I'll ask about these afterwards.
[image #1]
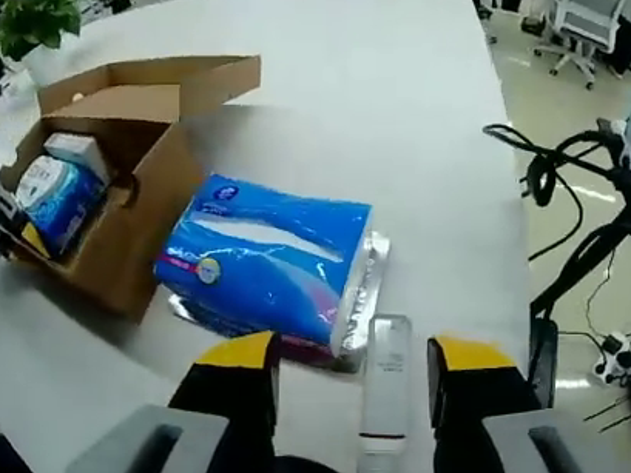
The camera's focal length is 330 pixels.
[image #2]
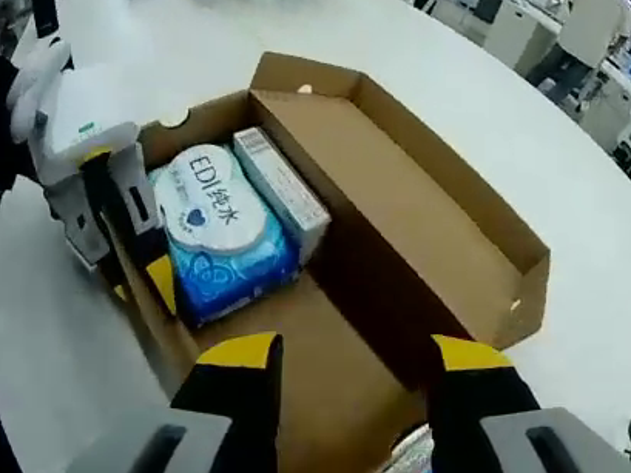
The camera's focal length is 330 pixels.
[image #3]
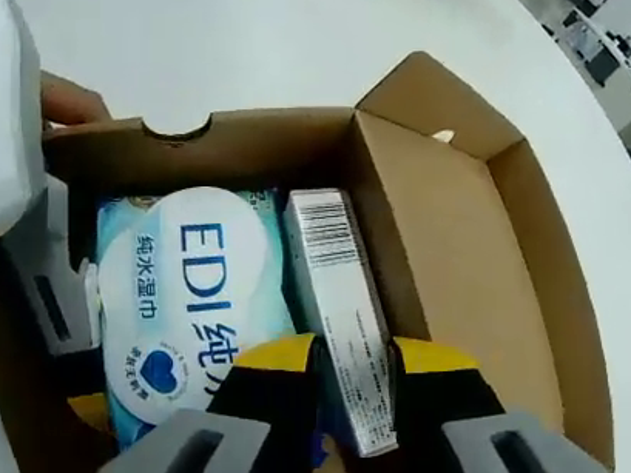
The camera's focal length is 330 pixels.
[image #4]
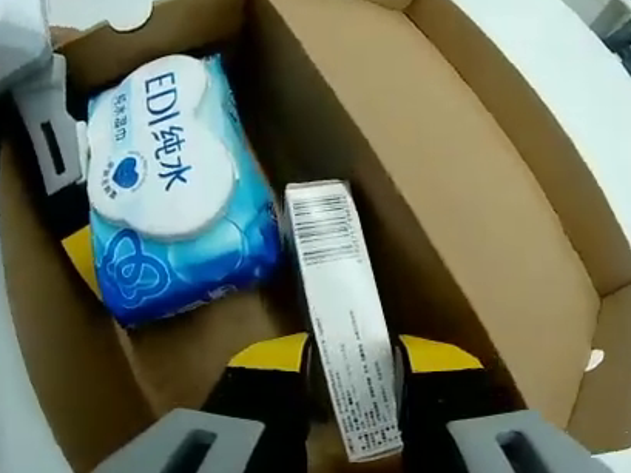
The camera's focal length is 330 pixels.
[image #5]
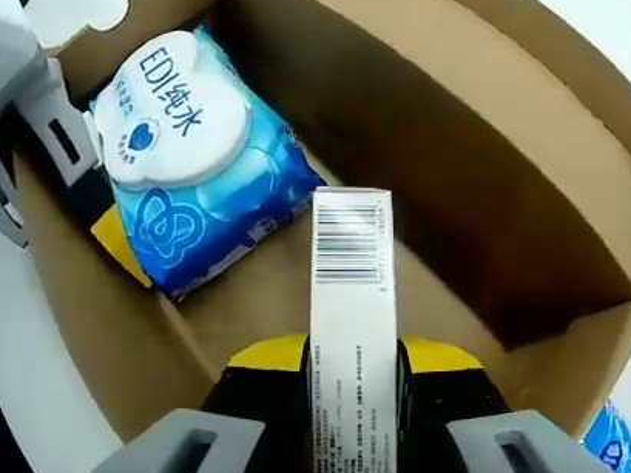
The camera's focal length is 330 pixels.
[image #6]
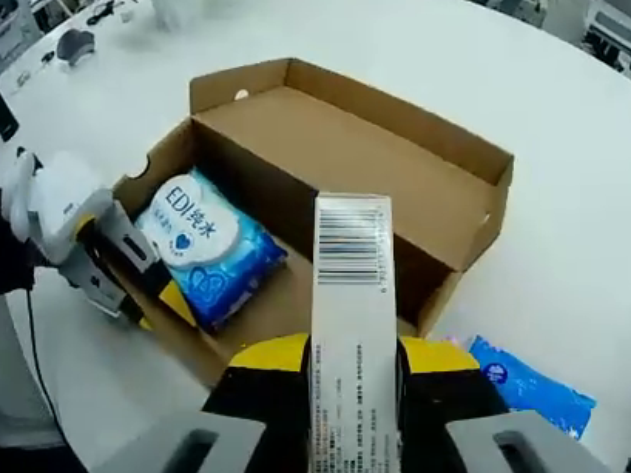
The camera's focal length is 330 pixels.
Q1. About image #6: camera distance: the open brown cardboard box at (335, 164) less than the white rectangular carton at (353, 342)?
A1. no

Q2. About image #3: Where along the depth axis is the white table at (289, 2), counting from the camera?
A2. approx. 29.5 centimeters

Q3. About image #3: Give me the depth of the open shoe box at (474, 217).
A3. approx. 16.6 centimeters

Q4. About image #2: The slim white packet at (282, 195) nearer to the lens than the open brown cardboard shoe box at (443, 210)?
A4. yes

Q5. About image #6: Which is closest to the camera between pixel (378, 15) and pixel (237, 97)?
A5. pixel (237, 97)

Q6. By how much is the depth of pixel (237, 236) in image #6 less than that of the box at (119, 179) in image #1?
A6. 8.1 centimeters

